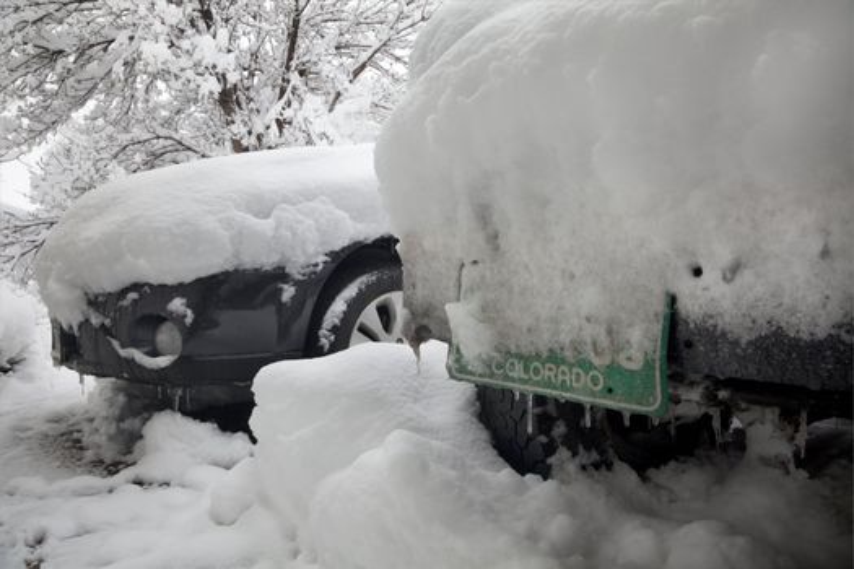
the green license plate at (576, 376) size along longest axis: 0.29 metres
